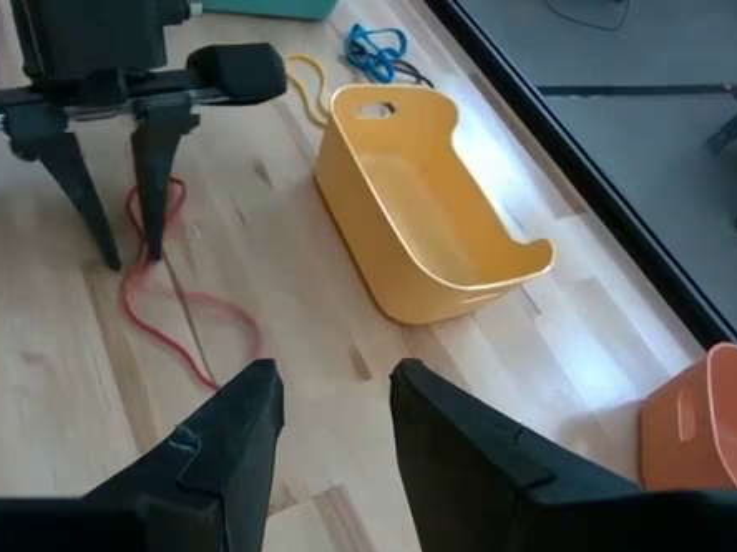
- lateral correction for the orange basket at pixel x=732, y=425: right
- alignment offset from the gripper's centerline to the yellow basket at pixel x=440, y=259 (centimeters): right 8.8; down 5.0
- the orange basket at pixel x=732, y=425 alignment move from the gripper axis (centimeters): right 27.5; down 14.7
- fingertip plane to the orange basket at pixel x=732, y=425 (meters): 0.200
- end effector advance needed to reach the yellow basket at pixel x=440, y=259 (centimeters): 25.1
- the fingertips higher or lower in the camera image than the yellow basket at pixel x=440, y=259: lower
